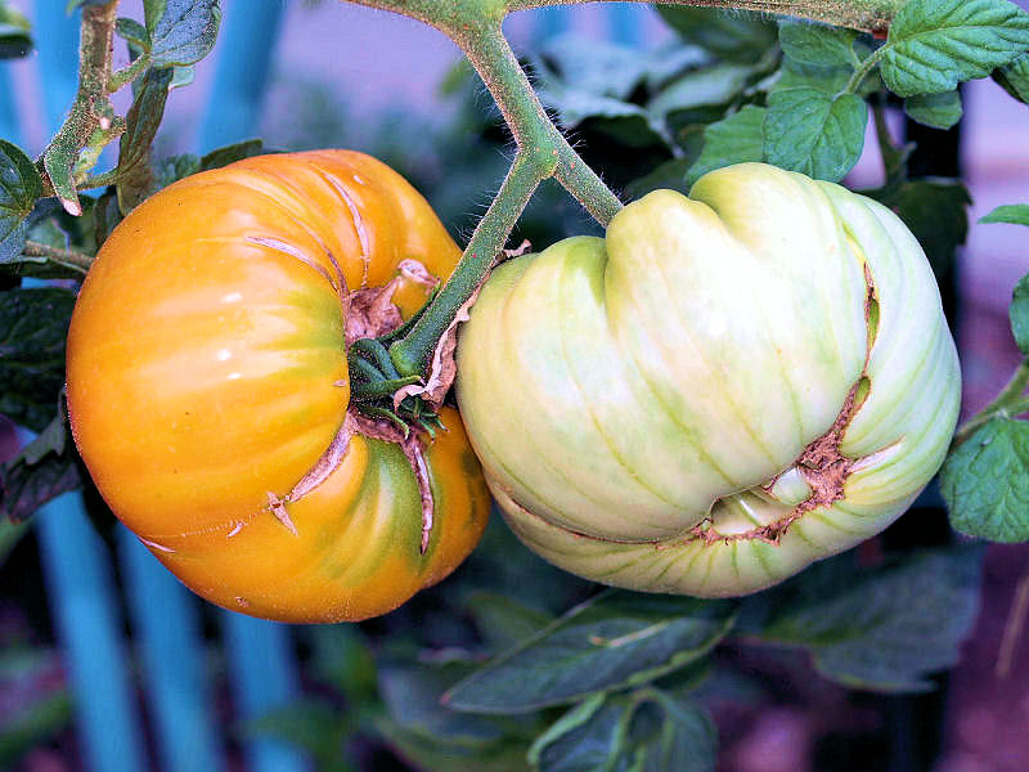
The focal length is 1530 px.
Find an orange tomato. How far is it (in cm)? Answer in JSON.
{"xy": [264, 390], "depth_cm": 29.1}
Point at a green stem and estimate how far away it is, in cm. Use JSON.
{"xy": [470, 265], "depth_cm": 30.6}
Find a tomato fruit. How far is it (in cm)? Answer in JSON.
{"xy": [711, 384], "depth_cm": 28.2}
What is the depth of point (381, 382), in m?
0.306
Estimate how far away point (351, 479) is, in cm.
30.8
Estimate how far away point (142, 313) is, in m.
0.291
